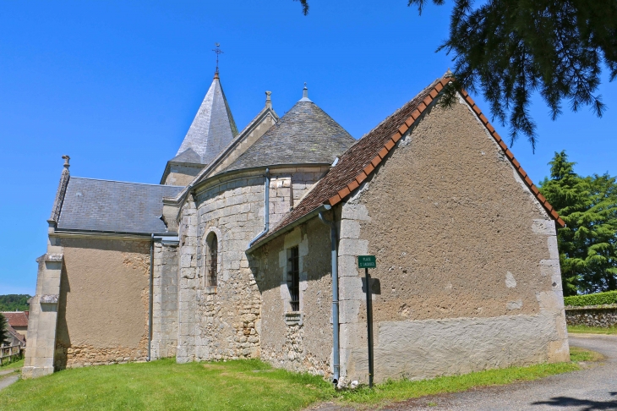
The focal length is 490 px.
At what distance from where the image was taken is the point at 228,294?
1356cm

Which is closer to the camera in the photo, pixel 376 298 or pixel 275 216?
pixel 376 298

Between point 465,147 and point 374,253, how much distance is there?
3.16m

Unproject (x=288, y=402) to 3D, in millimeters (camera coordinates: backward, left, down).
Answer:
(-7539, 303, 3003)

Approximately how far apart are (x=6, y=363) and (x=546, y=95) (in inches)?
1306

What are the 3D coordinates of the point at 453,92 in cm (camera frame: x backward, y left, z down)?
(-532, -156, -122)

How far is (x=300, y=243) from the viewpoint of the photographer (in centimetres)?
1051

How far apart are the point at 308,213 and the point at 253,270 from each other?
14.9ft

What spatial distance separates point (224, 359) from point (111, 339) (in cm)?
620

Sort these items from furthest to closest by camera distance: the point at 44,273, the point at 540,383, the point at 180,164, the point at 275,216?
1. the point at 180,164
2. the point at 44,273
3. the point at 275,216
4. the point at 540,383

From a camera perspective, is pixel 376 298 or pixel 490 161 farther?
pixel 490 161

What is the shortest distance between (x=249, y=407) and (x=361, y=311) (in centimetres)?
240

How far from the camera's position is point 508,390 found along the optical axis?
769 centimetres

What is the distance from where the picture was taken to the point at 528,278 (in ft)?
32.9

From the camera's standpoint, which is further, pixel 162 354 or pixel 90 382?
pixel 162 354

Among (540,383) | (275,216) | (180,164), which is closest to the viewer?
(540,383)

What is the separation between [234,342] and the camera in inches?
518

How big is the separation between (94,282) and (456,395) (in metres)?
14.2

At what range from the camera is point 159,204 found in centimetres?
2120

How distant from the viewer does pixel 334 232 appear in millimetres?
8859

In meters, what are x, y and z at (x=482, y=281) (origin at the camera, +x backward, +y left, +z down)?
(-9.57, -3.37, 1.47)

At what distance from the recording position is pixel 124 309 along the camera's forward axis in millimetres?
17891

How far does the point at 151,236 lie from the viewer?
18688mm
